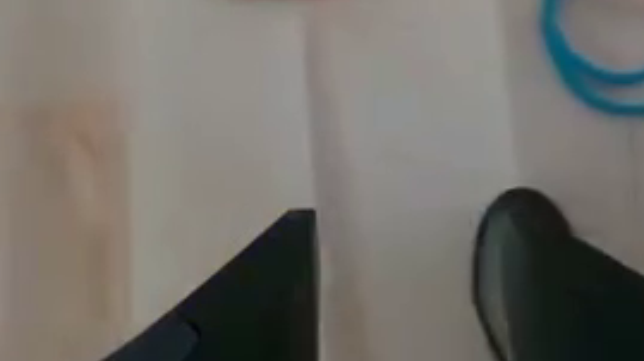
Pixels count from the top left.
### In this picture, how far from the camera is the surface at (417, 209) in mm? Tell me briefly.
I'd estimate 177 millimetres.

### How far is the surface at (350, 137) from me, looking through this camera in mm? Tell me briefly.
Maybe 180 millimetres.

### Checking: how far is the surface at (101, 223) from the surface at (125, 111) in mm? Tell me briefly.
About 27 millimetres apart.

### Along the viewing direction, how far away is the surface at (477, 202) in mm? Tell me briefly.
It's 176 millimetres away.

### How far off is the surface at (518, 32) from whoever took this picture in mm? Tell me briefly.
179 millimetres from the camera.

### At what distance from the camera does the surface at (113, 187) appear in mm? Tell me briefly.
Somewhere near 183 millimetres.

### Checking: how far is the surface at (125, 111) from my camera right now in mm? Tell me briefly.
Roughly 184 millimetres.

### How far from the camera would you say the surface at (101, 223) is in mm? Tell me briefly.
182 millimetres from the camera.

